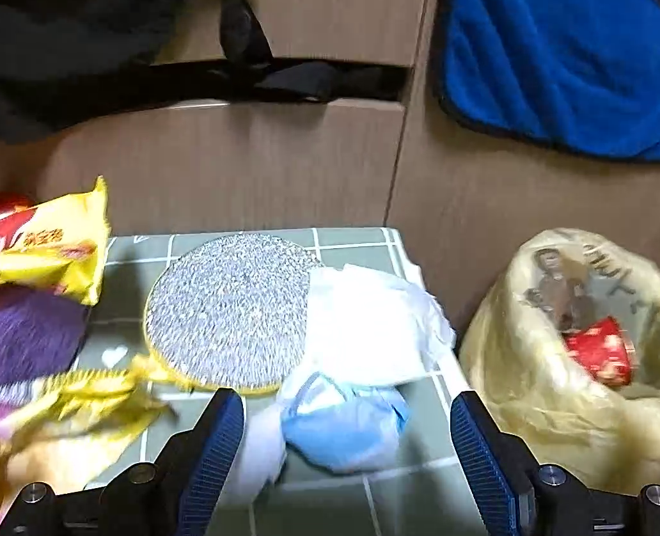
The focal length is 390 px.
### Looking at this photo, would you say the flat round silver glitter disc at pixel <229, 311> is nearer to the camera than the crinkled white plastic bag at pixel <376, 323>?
Nope

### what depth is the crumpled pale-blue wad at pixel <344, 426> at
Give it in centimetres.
13.9

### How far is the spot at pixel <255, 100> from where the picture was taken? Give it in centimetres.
22.8

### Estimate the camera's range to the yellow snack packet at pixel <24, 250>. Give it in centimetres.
13.2

